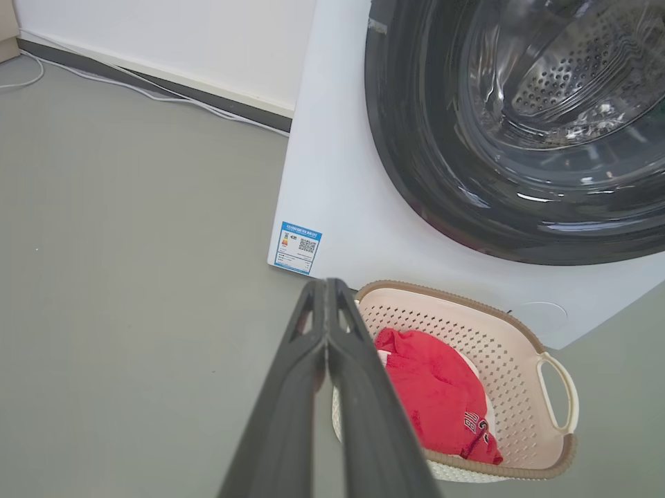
Question: Estimate depth: the point at 436,213. I need it in inches. Round it. Tell me briefly.
Answer: From where the picture was taken, the point at 436,213 is about 17 inches away.

Question: What's the range from the camera to the point at 440,439 in inches? Round it. Tell me briefly.
Answer: Seen from the camera, the point at 440,439 lies at a depth of 16 inches.

Question: Find the distance between the point at 167,300 and the camera. I need it in inches. Round it. Tell me briefly.
Answer: The distance between the lens and the point at 167,300 is 20 inches.

Question: Let me know the depth of the point at 29,79. I need it in inches. Round it. Tell me briefly.
Answer: Measured from the camera, the point at 29,79 is 31 inches away.

Question: Please report the distance between the lens and the point at 582,91. I need it in inches. Round it. Tell me briefly.
Answer: The z-distance from the camera to the point at 582,91 is 14 inches.

Question: The point at 12,258 is how far from the camera in inches? Round it. Tell me briefly.
Answer: The distance from the camera to the point at 12,258 is 19 inches.

